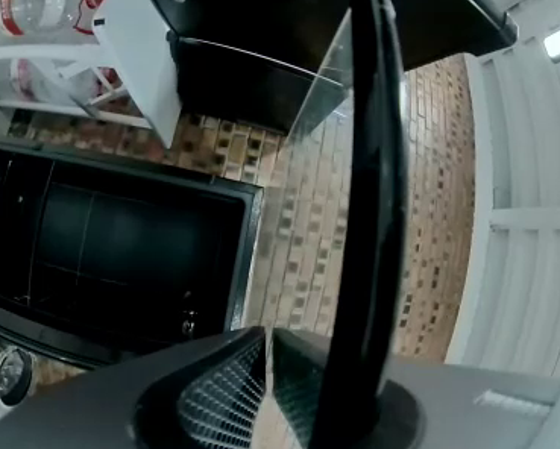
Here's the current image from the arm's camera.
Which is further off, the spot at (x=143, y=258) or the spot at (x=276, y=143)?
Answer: the spot at (x=276, y=143)
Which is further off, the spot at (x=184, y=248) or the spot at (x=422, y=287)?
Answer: the spot at (x=422, y=287)
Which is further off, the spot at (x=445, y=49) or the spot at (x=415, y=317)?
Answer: the spot at (x=415, y=317)
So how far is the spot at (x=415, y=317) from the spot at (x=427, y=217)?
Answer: 53.6 centimetres
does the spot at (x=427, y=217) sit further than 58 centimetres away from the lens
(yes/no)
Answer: yes
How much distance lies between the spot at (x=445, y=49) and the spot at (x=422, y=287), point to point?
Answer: 116.6 centimetres
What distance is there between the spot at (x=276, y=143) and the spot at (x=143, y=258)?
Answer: 63.2 centimetres
